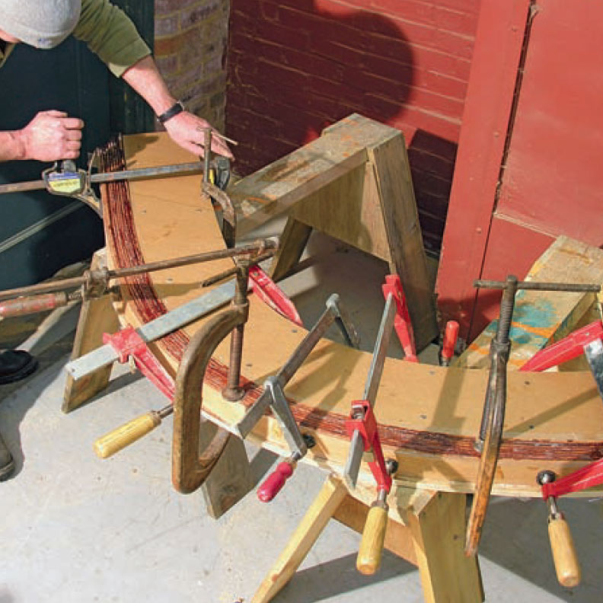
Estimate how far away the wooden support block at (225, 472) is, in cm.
374.8
